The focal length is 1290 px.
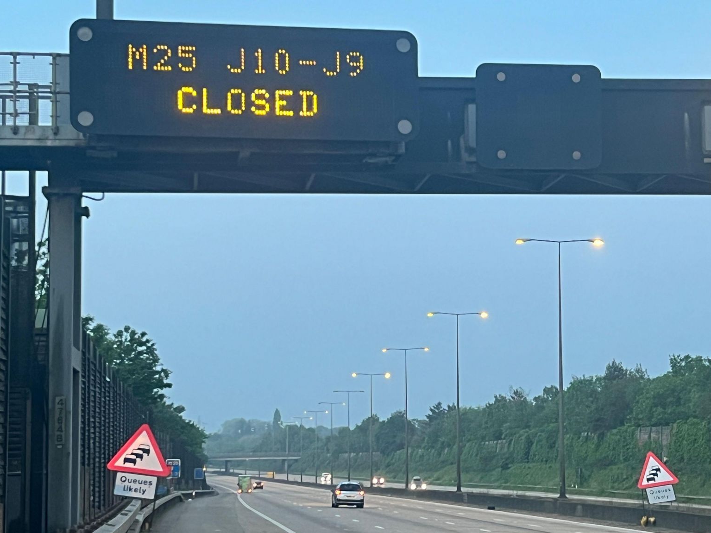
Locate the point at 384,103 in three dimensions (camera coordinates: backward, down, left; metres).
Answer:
(-16.04, -2.04, -0.36)

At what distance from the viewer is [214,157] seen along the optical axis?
54.3ft

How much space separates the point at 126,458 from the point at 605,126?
12006 mm

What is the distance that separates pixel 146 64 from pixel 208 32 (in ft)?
2.74

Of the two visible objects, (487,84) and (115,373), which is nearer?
(487,84)

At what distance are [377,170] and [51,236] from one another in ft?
15.2

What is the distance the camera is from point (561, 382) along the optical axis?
174 ft

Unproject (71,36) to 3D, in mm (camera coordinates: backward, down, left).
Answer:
(-15629, -2780, 3427)

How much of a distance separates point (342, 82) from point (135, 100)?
252 centimetres

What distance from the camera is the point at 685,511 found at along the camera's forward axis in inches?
1860

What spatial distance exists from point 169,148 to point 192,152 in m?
0.29

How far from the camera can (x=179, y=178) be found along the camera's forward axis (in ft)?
60.6

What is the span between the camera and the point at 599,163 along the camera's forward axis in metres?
17.5

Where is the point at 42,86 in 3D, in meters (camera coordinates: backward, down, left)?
(-16.52, -2.30, 3.99)

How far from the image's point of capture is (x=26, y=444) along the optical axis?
61.3 ft

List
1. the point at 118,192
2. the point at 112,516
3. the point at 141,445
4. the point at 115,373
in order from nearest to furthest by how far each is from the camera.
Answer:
the point at 118,192, the point at 141,445, the point at 112,516, the point at 115,373

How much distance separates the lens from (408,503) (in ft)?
233

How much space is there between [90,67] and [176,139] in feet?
4.36

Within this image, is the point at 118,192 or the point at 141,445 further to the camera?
the point at 141,445

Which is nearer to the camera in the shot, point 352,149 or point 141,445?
point 352,149

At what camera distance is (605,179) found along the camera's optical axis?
18.3 meters

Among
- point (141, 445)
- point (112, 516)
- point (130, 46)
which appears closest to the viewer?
point (130, 46)

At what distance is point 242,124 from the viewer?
1557cm
